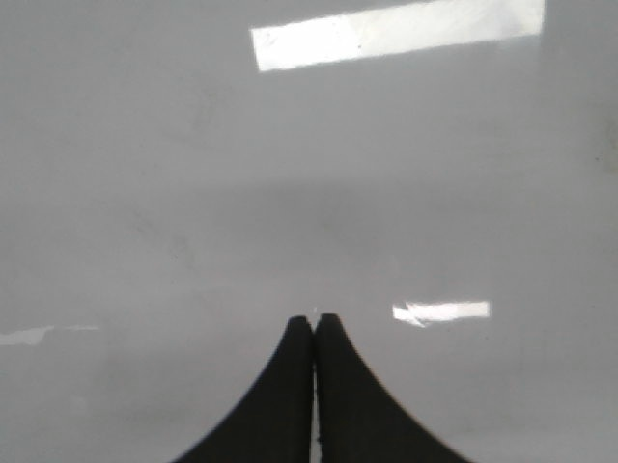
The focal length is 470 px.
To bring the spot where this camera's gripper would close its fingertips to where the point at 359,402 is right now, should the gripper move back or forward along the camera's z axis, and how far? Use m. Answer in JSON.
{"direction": "back", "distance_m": 0.042}

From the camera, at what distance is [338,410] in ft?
0.241

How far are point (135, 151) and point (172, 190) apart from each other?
2.3cm

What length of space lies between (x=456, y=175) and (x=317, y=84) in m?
0.066

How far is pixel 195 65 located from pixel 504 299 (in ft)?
0.509

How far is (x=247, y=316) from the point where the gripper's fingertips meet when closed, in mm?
80

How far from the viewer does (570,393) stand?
0.580 feet

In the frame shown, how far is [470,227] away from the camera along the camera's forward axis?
18.3 centimetres

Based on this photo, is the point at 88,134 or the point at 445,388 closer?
the point at 445,388

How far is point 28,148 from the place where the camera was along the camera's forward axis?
0.677 ft

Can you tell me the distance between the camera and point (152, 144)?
0.655 feet

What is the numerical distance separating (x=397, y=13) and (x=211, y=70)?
7.8cm

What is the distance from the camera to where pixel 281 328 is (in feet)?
0.624

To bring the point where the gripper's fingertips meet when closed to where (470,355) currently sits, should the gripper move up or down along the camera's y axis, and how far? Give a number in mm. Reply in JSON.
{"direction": "down", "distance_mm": 19}

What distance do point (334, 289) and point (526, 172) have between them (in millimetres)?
87

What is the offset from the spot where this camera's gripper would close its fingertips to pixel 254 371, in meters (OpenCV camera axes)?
(-0.024, 0.029, 0.073)

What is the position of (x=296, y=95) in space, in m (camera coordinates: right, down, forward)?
(-0.006, -0.051, 0.192)

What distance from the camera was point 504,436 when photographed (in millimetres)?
178

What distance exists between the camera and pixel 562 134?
0.591 ft

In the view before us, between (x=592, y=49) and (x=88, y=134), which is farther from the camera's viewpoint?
(x=88, y=134)

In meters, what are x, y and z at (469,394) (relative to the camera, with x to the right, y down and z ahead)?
(0.060, 0.065, 0.181)

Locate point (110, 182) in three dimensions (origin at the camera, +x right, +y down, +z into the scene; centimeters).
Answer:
(-8.6, -1.6, 20.1)

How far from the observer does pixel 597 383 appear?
176 mm

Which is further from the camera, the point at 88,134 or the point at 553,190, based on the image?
the point at 88,134

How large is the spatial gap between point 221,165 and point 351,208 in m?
0.057
